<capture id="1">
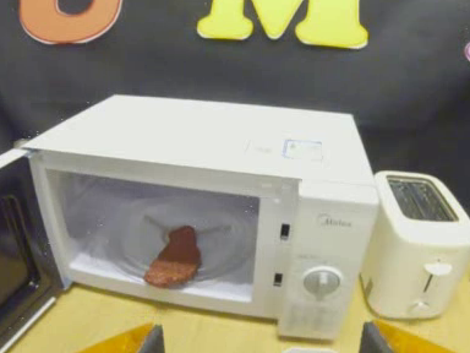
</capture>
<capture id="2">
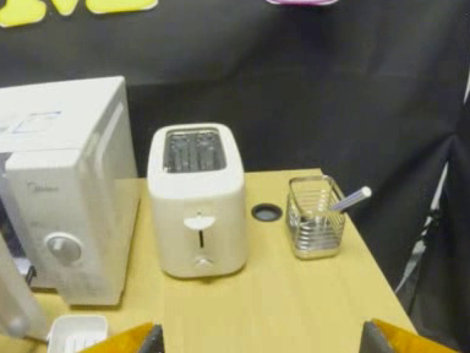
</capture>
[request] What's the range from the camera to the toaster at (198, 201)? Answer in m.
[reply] 0.469 m
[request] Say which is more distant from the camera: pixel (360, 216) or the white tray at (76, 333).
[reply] pixel (360, 216)
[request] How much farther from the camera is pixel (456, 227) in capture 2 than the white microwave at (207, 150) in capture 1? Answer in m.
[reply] 0.539 m
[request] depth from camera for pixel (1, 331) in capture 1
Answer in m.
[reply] 0.397 m
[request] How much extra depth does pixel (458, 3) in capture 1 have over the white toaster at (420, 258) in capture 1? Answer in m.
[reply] 0.231 m
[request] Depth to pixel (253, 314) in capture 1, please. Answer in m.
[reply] 0.488 m
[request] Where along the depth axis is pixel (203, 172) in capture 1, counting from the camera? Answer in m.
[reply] 0.404 m
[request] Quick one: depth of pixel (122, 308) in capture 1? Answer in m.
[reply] 0.508 m
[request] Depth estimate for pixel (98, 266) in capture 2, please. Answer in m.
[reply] 0.426 m
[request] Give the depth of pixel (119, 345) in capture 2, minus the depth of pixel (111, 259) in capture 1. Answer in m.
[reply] -0.422 m
